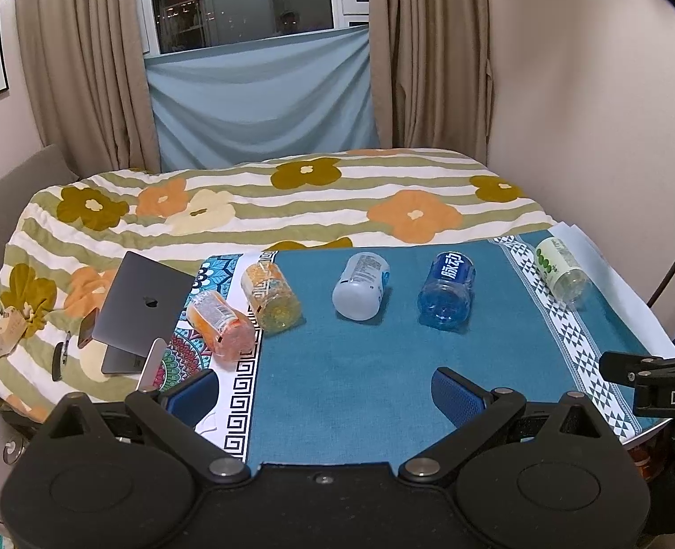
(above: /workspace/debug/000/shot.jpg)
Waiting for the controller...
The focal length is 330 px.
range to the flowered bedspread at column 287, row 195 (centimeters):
105.9
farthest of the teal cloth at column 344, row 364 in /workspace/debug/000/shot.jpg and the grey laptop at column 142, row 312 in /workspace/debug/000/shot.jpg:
grey laptop
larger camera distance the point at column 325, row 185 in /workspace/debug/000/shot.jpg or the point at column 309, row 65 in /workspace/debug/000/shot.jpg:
point at column 309, row 65 in /workspace/debug/000/shot.jpg
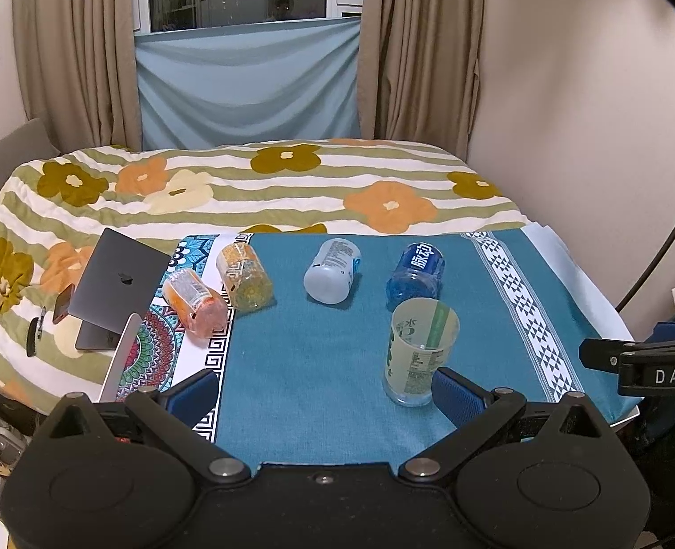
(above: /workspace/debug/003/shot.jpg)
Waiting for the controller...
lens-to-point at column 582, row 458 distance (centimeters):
5.0
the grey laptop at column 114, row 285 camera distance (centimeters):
58.9
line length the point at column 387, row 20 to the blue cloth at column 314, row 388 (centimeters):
145.9
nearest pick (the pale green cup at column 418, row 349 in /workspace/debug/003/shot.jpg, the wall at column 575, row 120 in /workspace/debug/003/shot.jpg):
pale green cup
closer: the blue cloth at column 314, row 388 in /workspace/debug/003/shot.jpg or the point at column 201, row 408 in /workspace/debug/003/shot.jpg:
point at column 201, row 408 in /workspace/debug/003/shot.jpg
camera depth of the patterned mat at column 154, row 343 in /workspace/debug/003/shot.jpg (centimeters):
36.2
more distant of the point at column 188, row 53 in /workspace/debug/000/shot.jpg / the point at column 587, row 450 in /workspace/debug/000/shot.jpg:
point at column 188, row 53 in /workspace/debug/000/shot.jpg
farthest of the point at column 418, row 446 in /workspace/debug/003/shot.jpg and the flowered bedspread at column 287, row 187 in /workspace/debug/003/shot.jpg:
flowered bedspread at column 287, row 187 in /workspace/debug/003/shot.jpg
